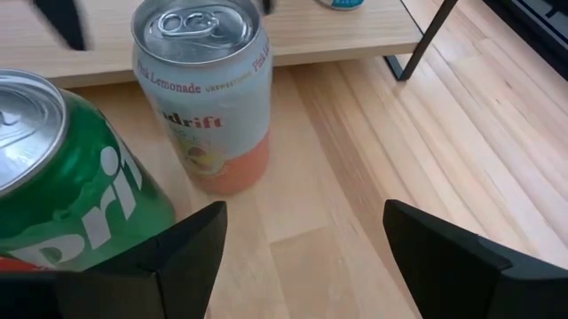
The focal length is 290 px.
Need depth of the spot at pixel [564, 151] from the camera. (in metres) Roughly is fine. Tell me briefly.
About 0.25 metres.

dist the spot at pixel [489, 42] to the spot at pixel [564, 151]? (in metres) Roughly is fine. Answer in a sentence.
That's roughly 0.14 metres.

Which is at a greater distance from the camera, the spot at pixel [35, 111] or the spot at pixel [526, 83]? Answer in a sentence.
That's the spot at pixel [526, 83].

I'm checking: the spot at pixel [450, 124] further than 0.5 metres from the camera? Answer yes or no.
No

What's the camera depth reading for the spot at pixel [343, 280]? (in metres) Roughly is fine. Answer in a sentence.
The depth is 0.19 metres.

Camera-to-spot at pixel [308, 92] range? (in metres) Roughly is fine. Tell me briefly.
Depth: 0.26 metres.

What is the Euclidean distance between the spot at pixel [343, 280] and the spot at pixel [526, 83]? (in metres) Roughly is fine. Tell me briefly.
Best guess: 0.28 metres.

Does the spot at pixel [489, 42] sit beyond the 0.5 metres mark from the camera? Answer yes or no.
No

